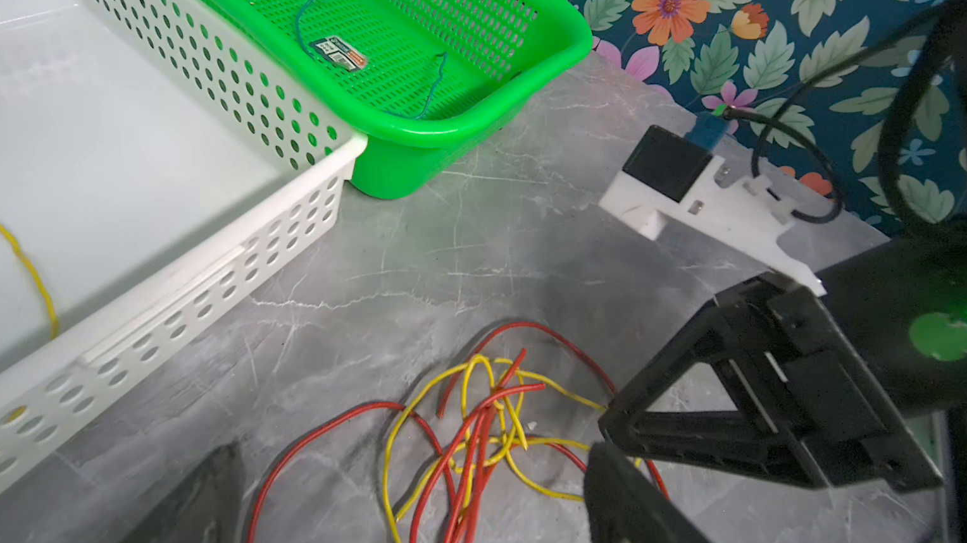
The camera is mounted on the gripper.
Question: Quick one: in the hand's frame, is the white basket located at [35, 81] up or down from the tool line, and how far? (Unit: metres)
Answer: up 0.035m

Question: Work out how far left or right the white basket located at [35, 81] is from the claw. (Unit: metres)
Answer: left 0.286m

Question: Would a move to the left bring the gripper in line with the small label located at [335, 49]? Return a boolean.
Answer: true

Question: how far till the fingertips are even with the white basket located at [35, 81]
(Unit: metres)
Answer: 0.263m

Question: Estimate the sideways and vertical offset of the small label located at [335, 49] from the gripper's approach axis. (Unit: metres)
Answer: left 0.087m, then up 0.042m

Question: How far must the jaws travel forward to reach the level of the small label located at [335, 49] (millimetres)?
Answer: 391mm

